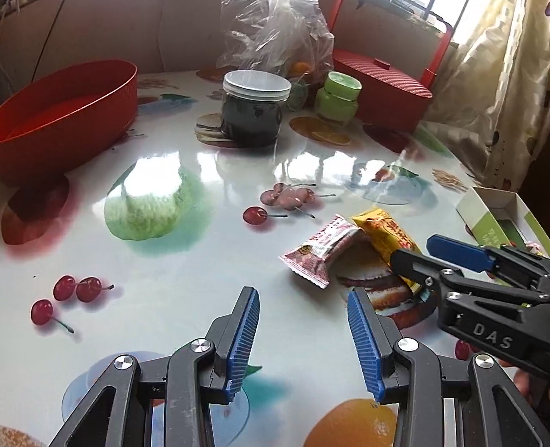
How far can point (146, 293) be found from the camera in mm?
143

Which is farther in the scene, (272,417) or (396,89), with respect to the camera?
(396,89)

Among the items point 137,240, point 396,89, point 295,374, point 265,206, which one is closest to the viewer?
point 295,374

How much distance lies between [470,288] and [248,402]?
0.432 feet

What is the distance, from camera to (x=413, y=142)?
36.6 cm

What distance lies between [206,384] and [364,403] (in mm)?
106

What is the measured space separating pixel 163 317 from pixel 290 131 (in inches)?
9.48

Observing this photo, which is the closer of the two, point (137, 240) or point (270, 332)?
point (270, 332)

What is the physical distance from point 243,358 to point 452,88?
0.813m

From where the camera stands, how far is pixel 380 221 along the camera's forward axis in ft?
0.637

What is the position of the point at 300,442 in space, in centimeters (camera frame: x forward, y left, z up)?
(10.2, -1.0, -11.4)

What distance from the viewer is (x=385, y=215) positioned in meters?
0.199

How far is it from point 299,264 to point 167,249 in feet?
0.289

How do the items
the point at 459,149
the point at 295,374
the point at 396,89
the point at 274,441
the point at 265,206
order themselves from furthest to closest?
the point at 459,149
the point at 396,89
the point at 265,206
the point at 295,374
the point at 274,441

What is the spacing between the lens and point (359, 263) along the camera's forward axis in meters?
0.188

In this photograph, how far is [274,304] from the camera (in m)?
0.156

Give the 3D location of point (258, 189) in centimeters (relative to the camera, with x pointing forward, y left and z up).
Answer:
(22.0, 1.4, 2.8)

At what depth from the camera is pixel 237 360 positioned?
78 mm

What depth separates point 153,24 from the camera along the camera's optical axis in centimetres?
32.3

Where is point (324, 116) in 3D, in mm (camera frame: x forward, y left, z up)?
(331, -64, 145)

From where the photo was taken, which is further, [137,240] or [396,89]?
[396,89]

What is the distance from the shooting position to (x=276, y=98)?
0.776 ft

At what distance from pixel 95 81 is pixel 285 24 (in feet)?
0.895
